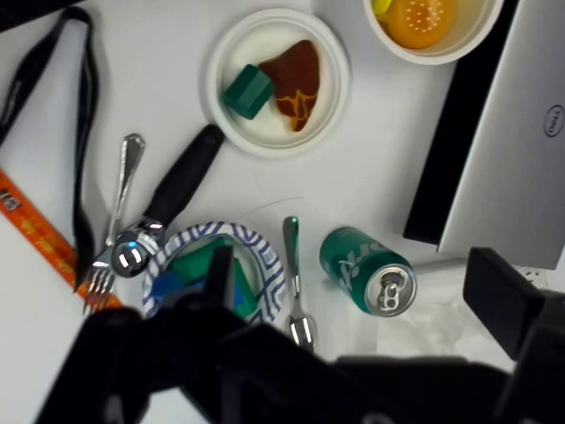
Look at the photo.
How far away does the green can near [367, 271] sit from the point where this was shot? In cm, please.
40.5

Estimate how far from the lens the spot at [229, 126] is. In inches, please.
17.1

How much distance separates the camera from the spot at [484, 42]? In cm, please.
46.4

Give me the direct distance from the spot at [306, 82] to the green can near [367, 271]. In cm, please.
20.2

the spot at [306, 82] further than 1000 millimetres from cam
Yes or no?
No.

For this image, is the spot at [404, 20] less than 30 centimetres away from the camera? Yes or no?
No.

